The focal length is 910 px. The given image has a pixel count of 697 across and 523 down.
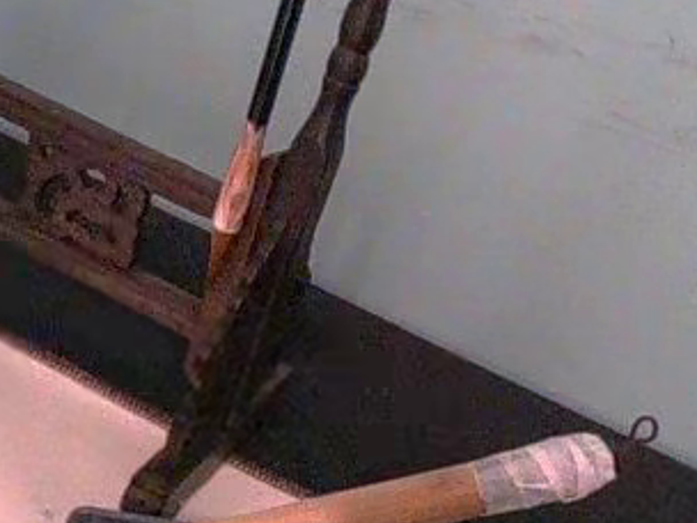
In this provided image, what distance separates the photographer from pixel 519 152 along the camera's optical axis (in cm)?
43.4

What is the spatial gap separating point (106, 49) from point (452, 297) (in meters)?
0.229

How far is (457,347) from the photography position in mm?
484

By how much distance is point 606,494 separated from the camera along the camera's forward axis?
1.329 ft

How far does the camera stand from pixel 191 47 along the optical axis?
485mm

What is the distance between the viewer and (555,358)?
0.464 metres

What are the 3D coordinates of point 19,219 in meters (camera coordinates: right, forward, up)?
(-0.119, 0.346, 0.015)

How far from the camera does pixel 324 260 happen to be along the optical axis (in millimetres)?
498

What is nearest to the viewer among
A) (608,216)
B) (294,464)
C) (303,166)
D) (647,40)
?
(303,166)

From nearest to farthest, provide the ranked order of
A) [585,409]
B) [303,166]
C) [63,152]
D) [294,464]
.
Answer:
[303,166]
[63,152]
[294,464]
[585,409]

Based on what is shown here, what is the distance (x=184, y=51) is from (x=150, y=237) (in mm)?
100

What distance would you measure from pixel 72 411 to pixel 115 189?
0.089m

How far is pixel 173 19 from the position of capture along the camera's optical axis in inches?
19.05

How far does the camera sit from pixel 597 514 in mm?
390

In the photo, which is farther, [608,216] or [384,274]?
[384,274]

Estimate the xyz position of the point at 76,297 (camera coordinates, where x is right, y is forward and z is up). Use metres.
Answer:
(-0.118, 0.414, -0.016)

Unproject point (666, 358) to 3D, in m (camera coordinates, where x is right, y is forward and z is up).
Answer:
(0.160, 0.440, -0.049)

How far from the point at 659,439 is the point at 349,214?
0.202m

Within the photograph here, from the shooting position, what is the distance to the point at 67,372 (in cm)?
37.1

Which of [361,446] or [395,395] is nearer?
[361,446]

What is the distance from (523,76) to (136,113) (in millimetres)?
217

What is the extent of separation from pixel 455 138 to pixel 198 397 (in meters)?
0.202

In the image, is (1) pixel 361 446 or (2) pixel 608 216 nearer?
(1) pixel 361 446
